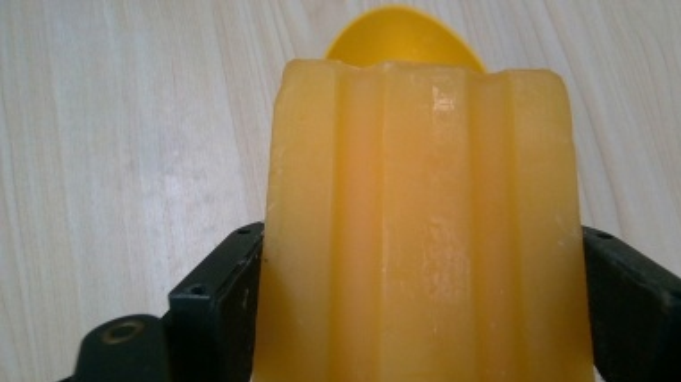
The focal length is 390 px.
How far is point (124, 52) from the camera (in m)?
0.201
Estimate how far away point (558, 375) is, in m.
0.073
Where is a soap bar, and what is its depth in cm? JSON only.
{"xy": [424, 322], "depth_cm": 7.3}
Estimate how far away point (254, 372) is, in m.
0.074
